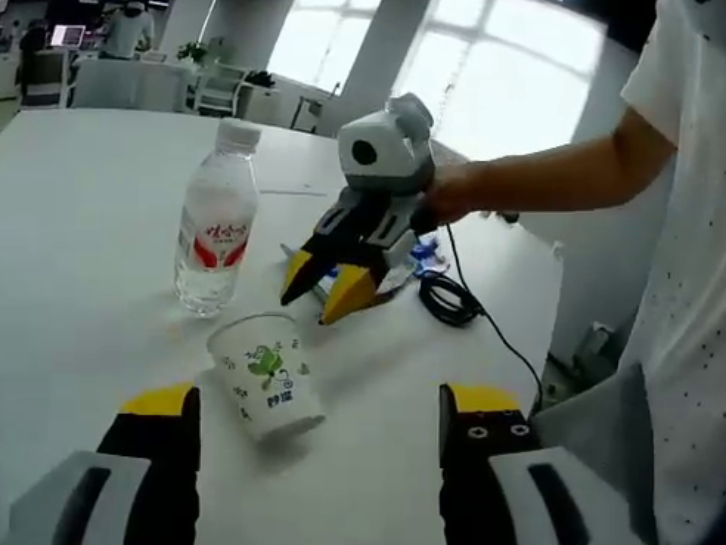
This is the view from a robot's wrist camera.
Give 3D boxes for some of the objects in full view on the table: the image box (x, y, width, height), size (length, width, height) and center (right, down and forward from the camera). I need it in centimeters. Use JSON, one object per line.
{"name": "white paper cup", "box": [207, 313, 118, 127], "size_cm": [8.1, 5.7, 6.3], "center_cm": [-7.0, 8.3, 19.7]}

